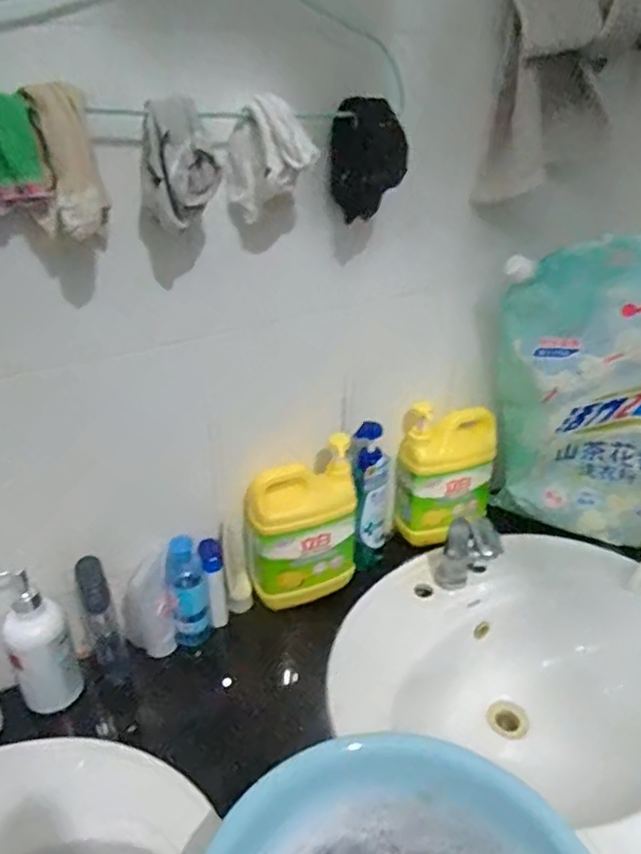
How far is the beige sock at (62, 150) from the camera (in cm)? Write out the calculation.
Endpoints: (56, 81), (78, 241)
True size ≈ 13.6 cm
Size in the image = sqrt((78 - 56)^2 + (241 - 81)^2) = 162 px
Focal length ≈ 620 px
Distance from the camera = focal length * true size / size in the image = 620 * 13.6 / 162 = 52.0 cm
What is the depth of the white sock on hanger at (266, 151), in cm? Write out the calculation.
Endpoints: (228, 199), (307, 132)
True size ≈ 10.2 cm
Size in the image = sqrt((307 - 228)^2 + (199 - 132)^2) = 104 px
Distance from the camera = focal length * true size / size in the image = 620 * 10.2 / 104 = 60.8 cm
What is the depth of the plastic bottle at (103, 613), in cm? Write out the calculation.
Endpoints: (82, 557), (121, 686)
True size ≈ 16.5 cm
Size in the image = sqrt((121 - 82)^2 + (686 - 557)^2) = 135 px
Distance from the camera = focal length * true size / size in the image = 620 * 16.5 / 135 = 75.8 cm
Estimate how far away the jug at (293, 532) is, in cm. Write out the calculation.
Endpoints: (331, 434), (331, 593)
True size ≈ 22.2 cm
Size in the image = 593 - 434 = 159 px
Distance from the camera = focal length * true size / size in the image = 620 * 22.2 / 159 = 86.6 cm
